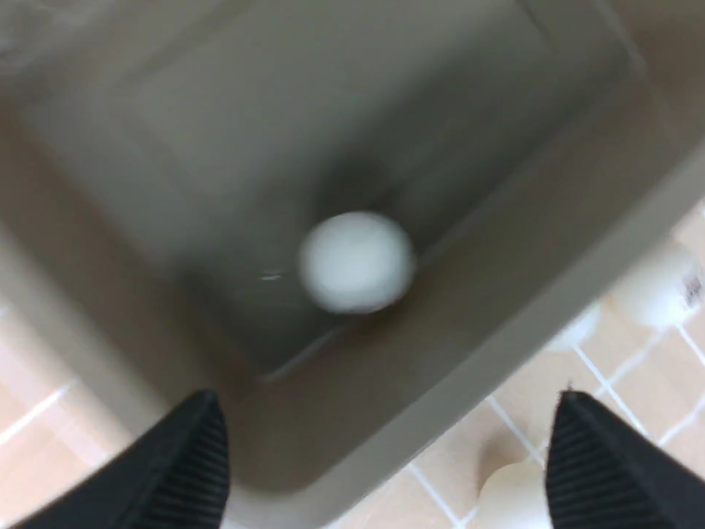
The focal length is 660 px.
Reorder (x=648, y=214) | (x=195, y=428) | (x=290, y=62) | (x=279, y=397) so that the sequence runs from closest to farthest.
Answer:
1. (x=195, y=428)
2. (x=648, y=214)
3. (x=279, y=397)
4. (x=290, y=62)

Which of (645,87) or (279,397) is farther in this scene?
(645,87)

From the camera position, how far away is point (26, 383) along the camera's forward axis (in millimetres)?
273

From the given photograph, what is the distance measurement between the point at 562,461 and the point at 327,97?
0.708ft

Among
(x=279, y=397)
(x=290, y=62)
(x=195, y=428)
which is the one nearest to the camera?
(x=195, y=428)

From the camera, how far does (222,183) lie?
0.933 ft

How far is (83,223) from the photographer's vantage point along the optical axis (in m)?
0.244

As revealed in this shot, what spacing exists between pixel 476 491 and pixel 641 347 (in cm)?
10.6

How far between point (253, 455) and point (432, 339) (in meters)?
0.073

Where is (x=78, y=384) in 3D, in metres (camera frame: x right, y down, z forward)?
(-0.077, 0.034, 0.191)

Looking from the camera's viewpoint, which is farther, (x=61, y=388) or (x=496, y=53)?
(x=496, y=53)

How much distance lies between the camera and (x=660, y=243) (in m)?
0.221

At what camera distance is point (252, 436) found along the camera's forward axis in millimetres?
229

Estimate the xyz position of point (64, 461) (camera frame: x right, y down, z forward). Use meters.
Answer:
(-0.117, 0.081, 0.275)

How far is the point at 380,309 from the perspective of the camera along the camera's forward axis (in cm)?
29.0

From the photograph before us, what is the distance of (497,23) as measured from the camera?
0.305 m

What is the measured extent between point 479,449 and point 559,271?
117 millimetres

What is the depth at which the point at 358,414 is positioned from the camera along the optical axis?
0.222m

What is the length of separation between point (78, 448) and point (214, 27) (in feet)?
0.602

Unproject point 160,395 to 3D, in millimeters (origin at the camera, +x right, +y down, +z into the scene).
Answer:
(-55, 38, 193)

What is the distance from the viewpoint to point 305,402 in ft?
0.832

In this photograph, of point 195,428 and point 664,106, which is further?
point 664,106
